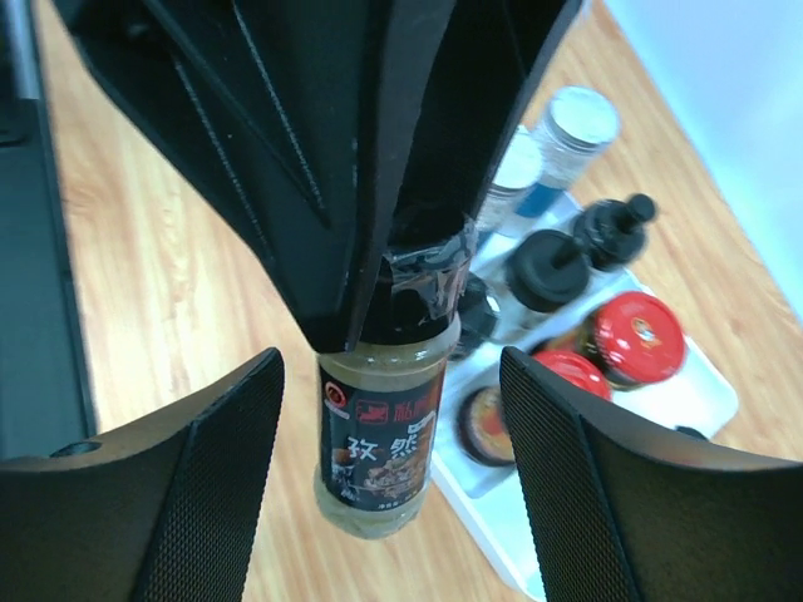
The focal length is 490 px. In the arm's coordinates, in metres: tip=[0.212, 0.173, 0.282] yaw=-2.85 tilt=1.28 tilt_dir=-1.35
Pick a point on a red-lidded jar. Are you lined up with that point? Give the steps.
Red-lidded jar: pixel (631, 337)
Going straight down, the gripper lands at: (392, 365)
Error right in the picture: about 0.190 m
Error up in the picture: about 0.063 m
Picture right, in the arm's axes = (cos(yaw), sin(yaw)) = (cos(-2.85), sin(-2.85)) = (-0.958, -0.287)
Picture up, in the arm's axes = (-sin(yaw), cos(yaw)) = (0.287, -0.958)
Move = error right * picture right + error up * picture up = 0.190 * (-0.958, -0.287) + 0.063 * (0.287, -0.958) = (-0.164, -0.115) m
Target = tip + move = (0.212, 0.173) + (-0.164, -0.115) = (0.048, 0.058) m
Distance to move = sqrt((-0.164)^2 + (-0.115)^2) = 0.200 m
Lined up (within 0.02 m)? 0.200 >= 0.02, so no
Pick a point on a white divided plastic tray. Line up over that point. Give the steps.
White divided plastic tray: pixel (698, 400)
Going straight down, the gripper lands at: (392, 365)
Error right in the picture: about 0.361 m
Error up in the picture: about 0.054 m (as if seen from straight overhead; perspective puts the point's pixel below the landing spot)
Picture right, in the arm's axes = (cos(yaw), sin(yaw)) = (cos(-2.85), sin(-2.85)) = (-0.958, -0.287)
Picture up, in the arm's axes = (-sin(yaw), cos(yaw)) = (0.287, -0.958)
Move = error right * picture right + error up * picture up = 0.361 * (-0.958, -0.287) + 0.054 * (0.287, -0.958) = (-0.330, -0.155) m
Target = tip + move = (0.212, 0.173) + (-0.330, -0.155) = (-0.118, 0.018) m
Distance to move = sqrt((-0.330)^2 + (-0.155)^2) = 0.365 m
Lined up before the move (within 0.02 m)? 0.365 >= 0.02, so no
